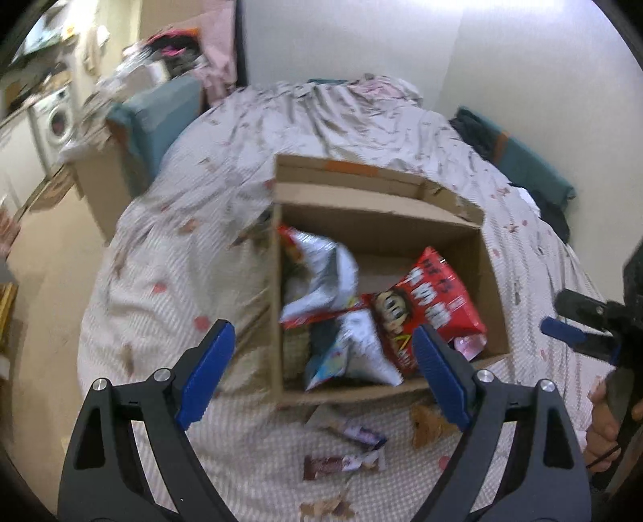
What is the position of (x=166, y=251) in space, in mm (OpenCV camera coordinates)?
(-239, -9, 325)

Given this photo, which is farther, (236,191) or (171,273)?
(236,191)

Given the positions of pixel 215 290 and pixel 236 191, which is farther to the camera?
pixel 236 191

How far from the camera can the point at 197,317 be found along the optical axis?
27.1cm

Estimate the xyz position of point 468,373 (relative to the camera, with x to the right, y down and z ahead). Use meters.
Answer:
(0.049, 0.039, 0.067)

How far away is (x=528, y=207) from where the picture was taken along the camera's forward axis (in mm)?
618

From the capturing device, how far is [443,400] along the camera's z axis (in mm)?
69

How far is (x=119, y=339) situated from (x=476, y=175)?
0.977 metres

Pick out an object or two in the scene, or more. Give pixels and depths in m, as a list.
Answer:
- cardboard box (492, 281): 0.271 m
- bed (169, 281): 0.292 m
- silver-and-white bag (322, 277): 0.229 m
- red packet (434, 305): 0.210 m

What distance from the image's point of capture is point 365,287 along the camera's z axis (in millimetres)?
326

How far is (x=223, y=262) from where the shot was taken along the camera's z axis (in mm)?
328

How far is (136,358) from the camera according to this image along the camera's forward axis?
0.210 m

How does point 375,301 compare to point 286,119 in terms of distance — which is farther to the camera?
point 286,119

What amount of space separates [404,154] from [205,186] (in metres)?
0.553

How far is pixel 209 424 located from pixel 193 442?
0.032 metres

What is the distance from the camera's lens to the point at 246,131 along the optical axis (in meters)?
0.634

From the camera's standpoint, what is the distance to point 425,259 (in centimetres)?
23.5

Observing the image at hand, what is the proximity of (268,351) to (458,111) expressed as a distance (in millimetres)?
1537
